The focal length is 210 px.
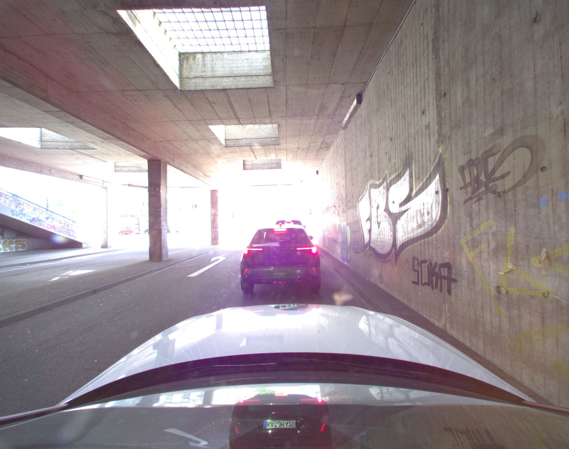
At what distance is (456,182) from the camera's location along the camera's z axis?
257 cm

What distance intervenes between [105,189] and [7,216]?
4.95 m

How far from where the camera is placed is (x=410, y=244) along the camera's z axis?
3.53 m

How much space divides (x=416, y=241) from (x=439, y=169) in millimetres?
1114

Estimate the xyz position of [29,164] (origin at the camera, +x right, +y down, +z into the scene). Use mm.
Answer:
(-13355, -3002, 10990)

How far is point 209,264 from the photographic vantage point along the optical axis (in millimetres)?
8345

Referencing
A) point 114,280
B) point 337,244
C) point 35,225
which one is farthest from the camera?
point 35,225

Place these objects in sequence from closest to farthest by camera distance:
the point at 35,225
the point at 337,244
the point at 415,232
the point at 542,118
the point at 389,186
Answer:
the point at 542,118 < the point at 415,232 < the point at 389,186 < the point at 337,244 < the point at 35,225

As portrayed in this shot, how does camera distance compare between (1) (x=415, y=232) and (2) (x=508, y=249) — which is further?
(1) (x=415, y=232)

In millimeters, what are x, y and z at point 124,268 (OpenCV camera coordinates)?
(-5603, 1509, 7276)

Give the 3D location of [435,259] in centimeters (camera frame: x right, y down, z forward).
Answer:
(204, 50, 296)

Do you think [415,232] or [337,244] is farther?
[337,244]

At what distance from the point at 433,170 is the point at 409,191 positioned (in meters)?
0.62

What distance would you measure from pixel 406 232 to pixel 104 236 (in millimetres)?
19573

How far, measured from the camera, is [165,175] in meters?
9.00

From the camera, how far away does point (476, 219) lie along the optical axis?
2322 mm

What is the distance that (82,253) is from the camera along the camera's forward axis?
1287 centimetres

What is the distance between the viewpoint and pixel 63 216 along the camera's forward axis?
52.4ft

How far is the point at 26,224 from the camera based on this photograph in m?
12.4

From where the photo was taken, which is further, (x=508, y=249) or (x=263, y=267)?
(x=263, y=267)

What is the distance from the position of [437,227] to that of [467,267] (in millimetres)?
628

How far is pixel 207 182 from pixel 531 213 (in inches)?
554

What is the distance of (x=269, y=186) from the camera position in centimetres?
1781
